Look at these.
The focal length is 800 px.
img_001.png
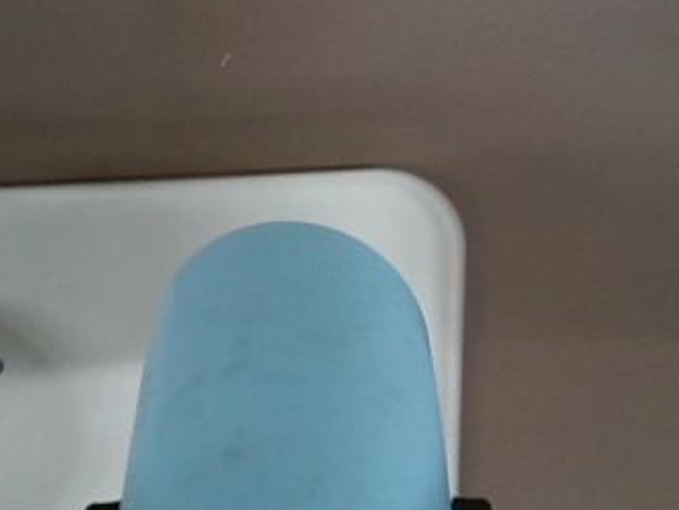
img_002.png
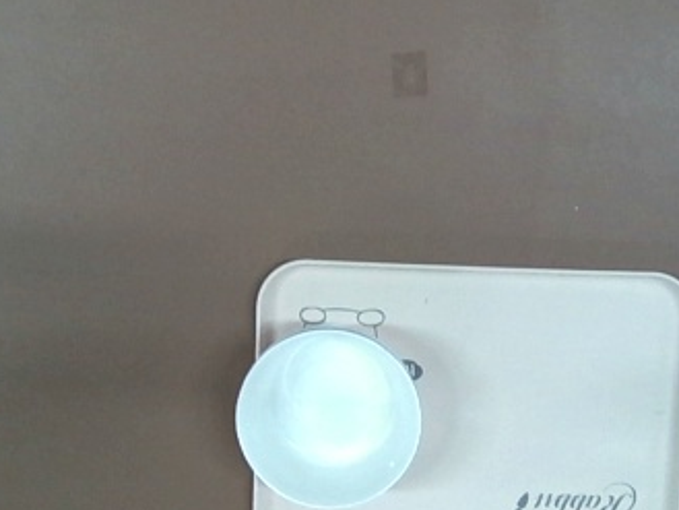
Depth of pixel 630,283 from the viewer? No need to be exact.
roughly 56 cm
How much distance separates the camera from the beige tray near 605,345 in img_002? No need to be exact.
roughly 56 cm
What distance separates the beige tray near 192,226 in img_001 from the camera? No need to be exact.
roughly 31 cm
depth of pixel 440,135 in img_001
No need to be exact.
roughly 31 cm
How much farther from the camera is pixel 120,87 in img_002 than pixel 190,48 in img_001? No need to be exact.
26 cm
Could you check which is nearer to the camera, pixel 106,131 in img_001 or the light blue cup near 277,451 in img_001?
the light blue cup near 277,451 in img_001
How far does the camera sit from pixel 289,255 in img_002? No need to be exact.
roughly 56 cm
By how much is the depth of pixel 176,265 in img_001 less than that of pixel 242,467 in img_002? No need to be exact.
27 cm
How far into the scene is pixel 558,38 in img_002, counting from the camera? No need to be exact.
roughly 54 cm
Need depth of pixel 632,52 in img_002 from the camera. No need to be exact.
roughly 54 cm
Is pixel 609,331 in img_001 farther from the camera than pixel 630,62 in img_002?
no
